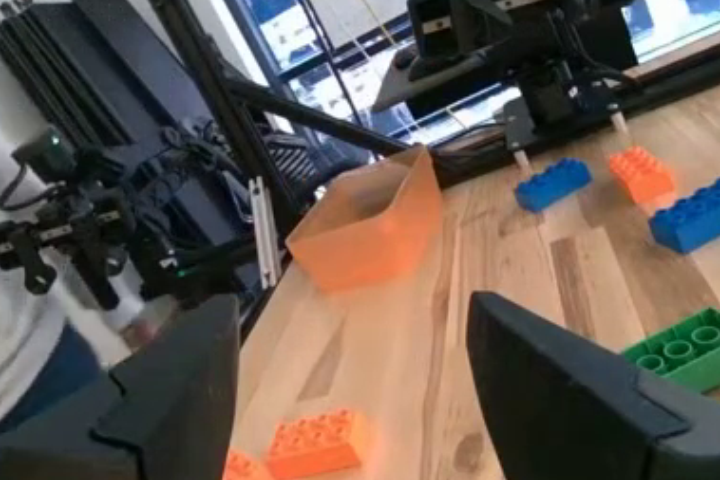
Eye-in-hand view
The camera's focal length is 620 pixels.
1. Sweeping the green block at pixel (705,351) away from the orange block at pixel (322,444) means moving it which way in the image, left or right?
right
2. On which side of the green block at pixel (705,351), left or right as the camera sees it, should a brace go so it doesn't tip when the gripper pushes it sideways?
right
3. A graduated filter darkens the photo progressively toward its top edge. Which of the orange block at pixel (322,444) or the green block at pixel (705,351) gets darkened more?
the green block
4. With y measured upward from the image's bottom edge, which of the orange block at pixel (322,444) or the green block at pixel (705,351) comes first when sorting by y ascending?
the orange block
